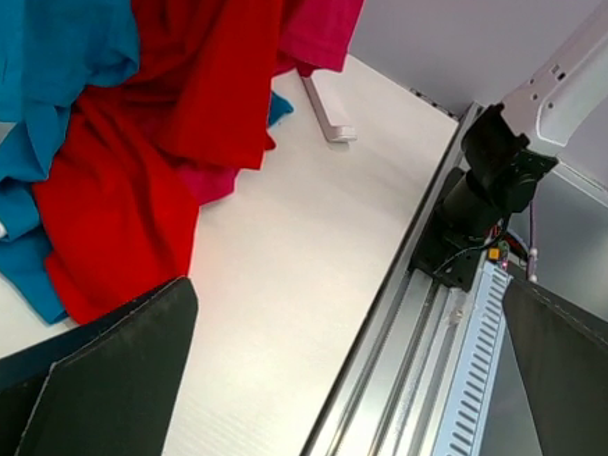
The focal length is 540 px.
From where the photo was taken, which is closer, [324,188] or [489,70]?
[324,188]

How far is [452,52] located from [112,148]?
56.0cm

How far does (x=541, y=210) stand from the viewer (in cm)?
72.0

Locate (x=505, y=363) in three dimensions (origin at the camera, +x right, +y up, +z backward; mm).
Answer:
(197, -133, -515)

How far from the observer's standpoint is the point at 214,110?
44.3cm

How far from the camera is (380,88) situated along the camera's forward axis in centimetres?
77.0

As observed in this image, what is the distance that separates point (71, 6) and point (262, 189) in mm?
231

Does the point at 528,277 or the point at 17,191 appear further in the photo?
the point at 528,277

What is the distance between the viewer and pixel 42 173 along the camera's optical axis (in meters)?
0.418

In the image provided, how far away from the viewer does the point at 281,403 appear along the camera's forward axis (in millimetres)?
411

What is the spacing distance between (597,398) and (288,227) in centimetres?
44.5

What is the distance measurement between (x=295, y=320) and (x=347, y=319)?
1.94 inches

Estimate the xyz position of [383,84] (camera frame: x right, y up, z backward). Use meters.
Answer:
(0.116, 0.210, -0.779)

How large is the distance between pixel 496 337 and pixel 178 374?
457 mm

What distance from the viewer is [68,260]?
39.6cm

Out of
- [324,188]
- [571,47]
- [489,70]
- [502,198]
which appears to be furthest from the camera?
[489,70]

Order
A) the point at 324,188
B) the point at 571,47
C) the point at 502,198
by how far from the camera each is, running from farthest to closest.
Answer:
1. the point at 324,188
2. the point at 502,198
3. the point at 571,47

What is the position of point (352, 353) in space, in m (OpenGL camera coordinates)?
(0.042, -0.108, -0.464)

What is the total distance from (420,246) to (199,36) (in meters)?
0.299

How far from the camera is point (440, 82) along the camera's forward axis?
844 millimetres

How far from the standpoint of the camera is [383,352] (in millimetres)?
472

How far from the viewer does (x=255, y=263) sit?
48.6 cm

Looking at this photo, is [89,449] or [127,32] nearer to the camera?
[89,449]
